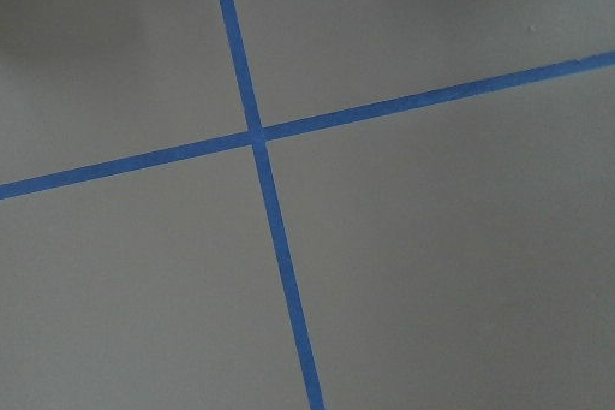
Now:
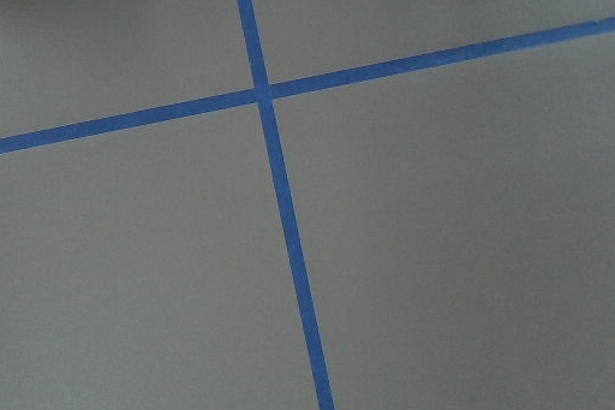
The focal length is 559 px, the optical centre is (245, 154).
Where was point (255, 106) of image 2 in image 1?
[249, 148]
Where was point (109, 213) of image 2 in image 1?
[110, 254]
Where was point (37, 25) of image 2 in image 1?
[39, 75]
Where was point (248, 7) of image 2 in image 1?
[240, 54]
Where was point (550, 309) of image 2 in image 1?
[542, 342]
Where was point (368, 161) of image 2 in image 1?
[359, 200]
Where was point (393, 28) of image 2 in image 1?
[380, 70]
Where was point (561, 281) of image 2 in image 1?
[552, 315]
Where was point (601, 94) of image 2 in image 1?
[585, 130]
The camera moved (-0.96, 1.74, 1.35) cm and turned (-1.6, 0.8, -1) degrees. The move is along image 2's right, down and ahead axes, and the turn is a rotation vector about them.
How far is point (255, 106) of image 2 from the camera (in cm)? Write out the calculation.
Match in image 1: (249, 148)
Lens distortion: small
Corrected for the turn = (249, 148) rotated by (1.6, -0.8, 1) degrees = (241, 132)
Parallax in y = 132 - 106 = 26 px
Pixels from centre = 132 - 154 = -22 px
Depth = (focal length · move down - pixels from centre · move ahead) / parallax = (559 · 1.74 - (-22) · 1.35) / 26 = (972.66 - (-29.7)) / 26 = 1002.36 / 26 = 38.6 cm
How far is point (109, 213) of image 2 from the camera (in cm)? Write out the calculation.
Match in image 1: (110, 254)
Lens distortion: small
Corrected for the turn = (110, 254) rotated by (1.6, -0.8, 1) degrees = (101, 236)
Parallax in y = 236 - 213 = 23 px
Pixels from centre = 236 - 154 = 82 px
Depth = (focal length · move down - pixels from centre · move ahead) / parallax = (559 · 1.74 - 82 · 1.35) / 23 = (972.66 - 110.7) / 23 = 861.96 / 23 = 37.5 cm
